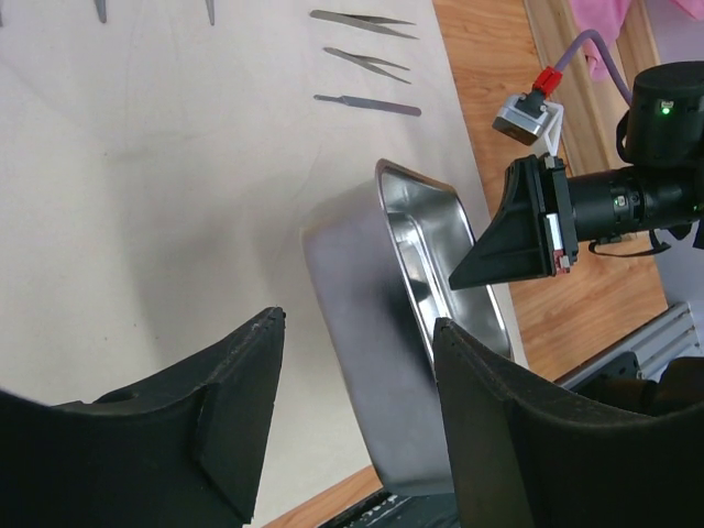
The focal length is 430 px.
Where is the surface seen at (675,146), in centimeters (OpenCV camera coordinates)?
(22.9, -8.7, 30.6)

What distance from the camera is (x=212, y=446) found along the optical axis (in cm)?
8.0

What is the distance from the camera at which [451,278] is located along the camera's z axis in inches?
14.96

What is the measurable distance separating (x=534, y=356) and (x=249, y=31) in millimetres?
450

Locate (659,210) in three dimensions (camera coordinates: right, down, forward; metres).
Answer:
(0.236, -0.045, 0.333)

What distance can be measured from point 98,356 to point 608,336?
1.969 feet

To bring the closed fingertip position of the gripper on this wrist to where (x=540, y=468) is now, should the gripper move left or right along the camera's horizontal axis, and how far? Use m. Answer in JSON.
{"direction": "right", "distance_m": 0.027}

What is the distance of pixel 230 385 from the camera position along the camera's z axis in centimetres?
9.0

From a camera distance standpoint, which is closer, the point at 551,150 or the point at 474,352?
the point at 474,352

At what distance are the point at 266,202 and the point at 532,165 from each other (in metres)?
0.22

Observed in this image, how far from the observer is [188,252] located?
0.32m

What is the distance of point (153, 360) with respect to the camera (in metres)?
0.30

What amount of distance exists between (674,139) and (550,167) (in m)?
0.08

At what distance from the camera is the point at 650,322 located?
0.65 meters

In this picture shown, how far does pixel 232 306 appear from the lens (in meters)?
0.33

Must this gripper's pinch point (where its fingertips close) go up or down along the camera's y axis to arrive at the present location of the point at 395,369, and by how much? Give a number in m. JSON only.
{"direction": "down", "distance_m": 0.027}

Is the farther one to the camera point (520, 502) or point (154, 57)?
point (154, 57)

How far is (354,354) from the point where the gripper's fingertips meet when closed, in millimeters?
56

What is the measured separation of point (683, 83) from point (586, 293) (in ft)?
1.10

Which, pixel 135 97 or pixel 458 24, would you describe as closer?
pixel 135 97

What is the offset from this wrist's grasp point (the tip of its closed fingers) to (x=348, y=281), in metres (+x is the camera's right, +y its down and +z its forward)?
(-0.004, -0.013, 0.041)

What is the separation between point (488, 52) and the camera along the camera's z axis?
54.0 centimetres

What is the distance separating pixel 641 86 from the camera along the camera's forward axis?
30.2 cm

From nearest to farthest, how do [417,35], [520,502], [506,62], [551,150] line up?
1. [520,502]
2. [551,150]
3. [417,35]
4. [506,62]

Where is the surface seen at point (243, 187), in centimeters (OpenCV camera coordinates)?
(-9.3, -6.5, 34.7)

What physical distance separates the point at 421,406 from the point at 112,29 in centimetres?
33.9

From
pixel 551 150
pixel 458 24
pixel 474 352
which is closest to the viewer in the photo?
pixel 474 352
